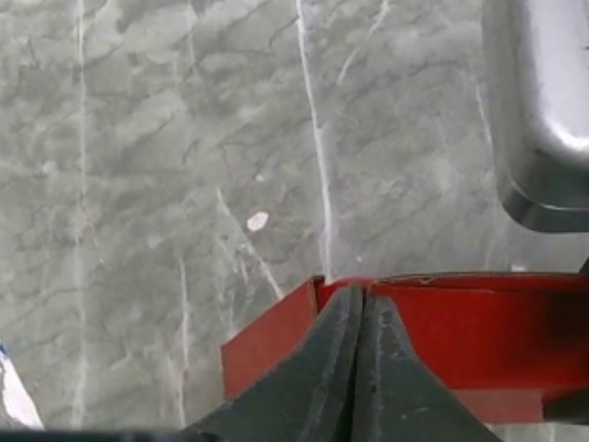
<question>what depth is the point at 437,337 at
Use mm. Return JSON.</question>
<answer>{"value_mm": 172}</answer>
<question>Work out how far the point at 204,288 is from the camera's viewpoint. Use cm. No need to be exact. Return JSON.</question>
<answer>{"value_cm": 24}</answer>
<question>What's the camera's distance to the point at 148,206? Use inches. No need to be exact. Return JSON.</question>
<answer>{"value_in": 9}</answer>
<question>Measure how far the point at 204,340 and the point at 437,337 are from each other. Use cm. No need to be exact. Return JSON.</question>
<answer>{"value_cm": 9}</answer>
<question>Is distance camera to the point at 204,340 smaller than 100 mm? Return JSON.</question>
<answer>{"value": false}</answer>
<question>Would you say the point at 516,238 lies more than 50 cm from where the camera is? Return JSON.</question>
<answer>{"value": false}</answer>
